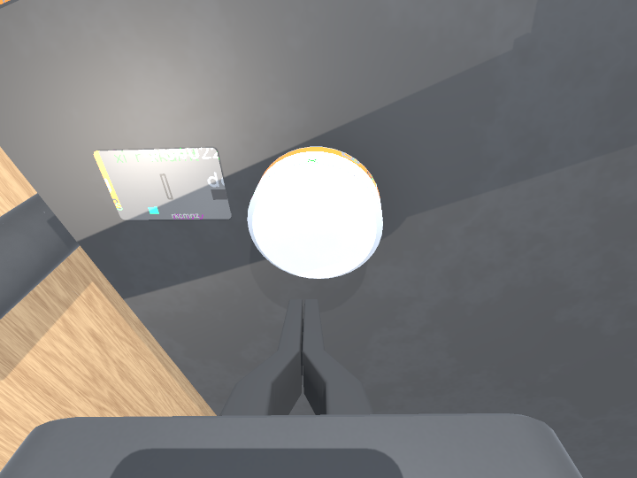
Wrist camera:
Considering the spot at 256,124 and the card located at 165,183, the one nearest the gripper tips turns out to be the spot at 256,124.
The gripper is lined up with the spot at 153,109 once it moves 10 centimetres left and 6 centimetres up.
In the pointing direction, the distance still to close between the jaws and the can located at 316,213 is 9 centimetres.
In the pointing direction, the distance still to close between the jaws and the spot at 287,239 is 10 centimetres.
